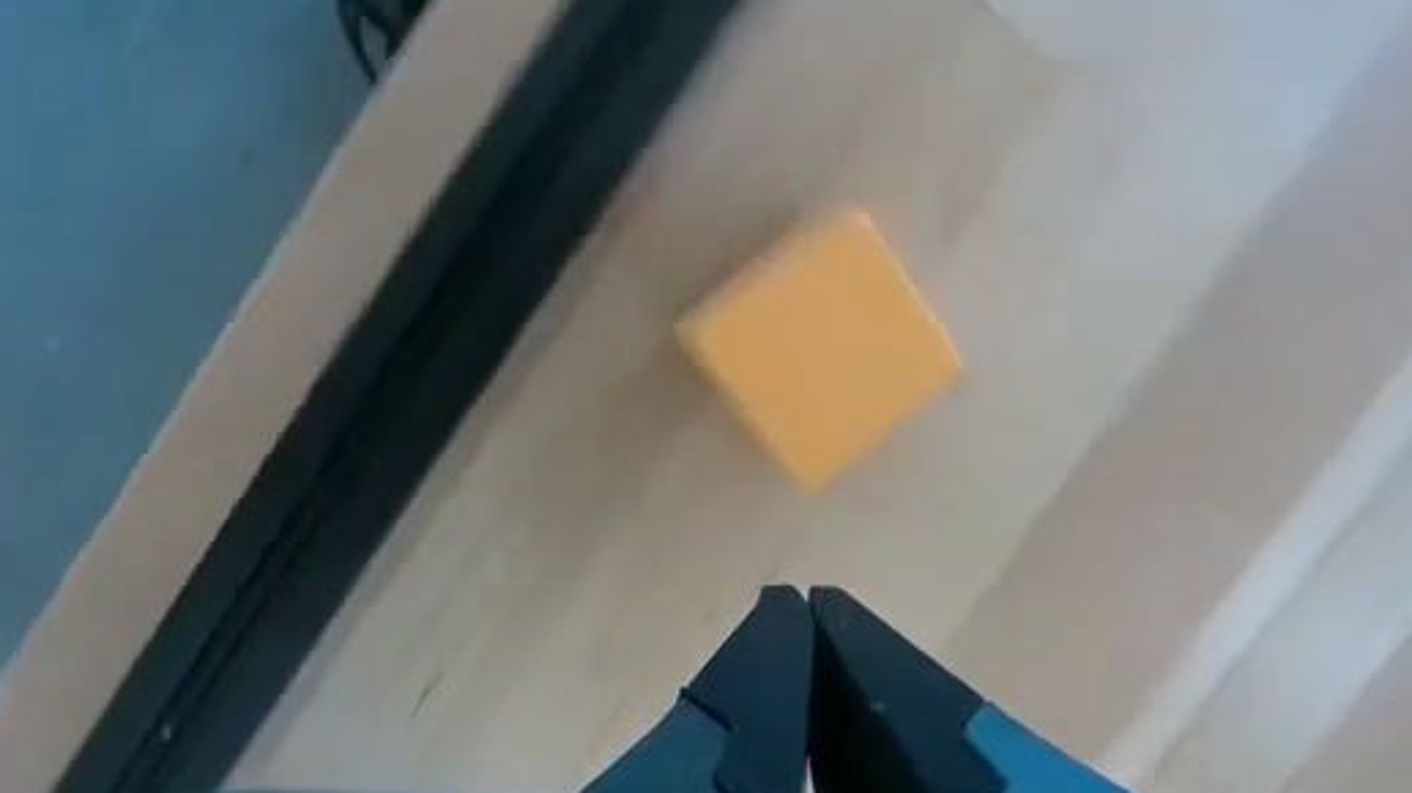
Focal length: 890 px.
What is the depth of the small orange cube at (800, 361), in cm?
13.1
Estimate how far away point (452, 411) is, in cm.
13.9
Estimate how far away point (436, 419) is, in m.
0.139
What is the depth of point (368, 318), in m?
0.129
